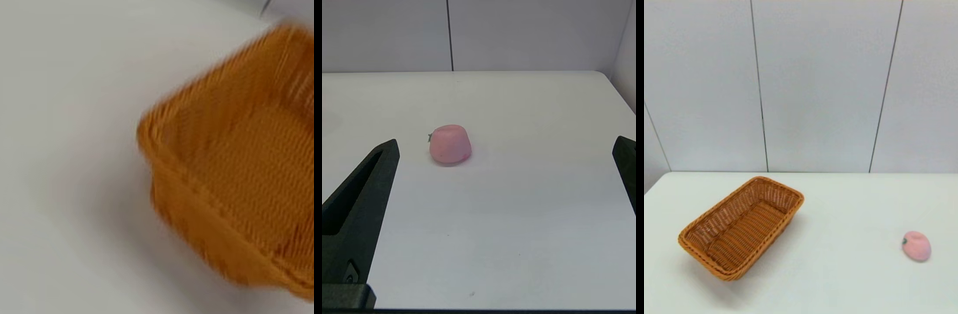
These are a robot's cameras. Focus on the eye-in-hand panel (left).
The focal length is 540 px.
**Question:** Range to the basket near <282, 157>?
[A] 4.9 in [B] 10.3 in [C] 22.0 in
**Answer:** C

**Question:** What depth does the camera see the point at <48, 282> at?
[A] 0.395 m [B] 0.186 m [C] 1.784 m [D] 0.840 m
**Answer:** A

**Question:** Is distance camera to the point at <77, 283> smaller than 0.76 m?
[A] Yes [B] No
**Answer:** A

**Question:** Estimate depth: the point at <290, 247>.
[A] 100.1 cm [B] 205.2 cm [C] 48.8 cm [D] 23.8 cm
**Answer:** C

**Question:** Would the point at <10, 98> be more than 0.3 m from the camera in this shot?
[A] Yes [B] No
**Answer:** A

